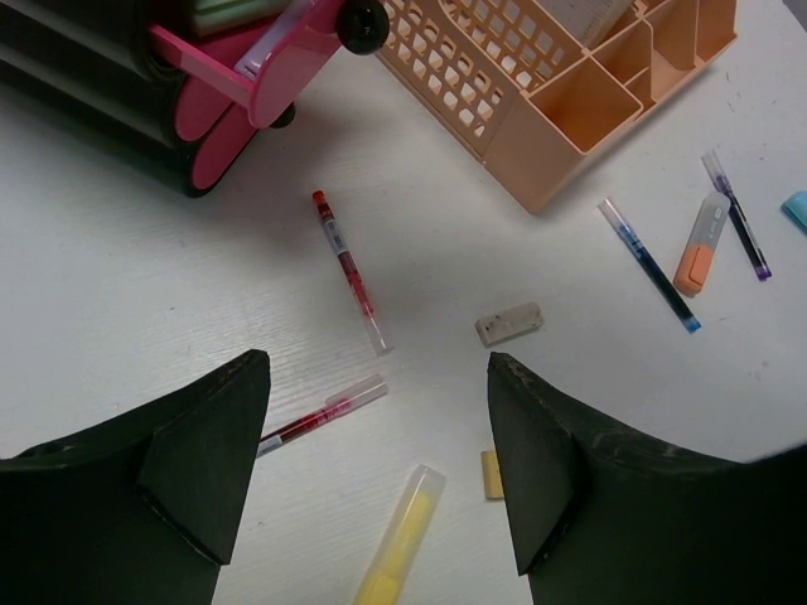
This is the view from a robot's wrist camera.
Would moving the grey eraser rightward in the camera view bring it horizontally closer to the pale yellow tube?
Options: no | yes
no
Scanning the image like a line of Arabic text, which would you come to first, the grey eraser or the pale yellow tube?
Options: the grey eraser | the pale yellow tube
the grey eraser
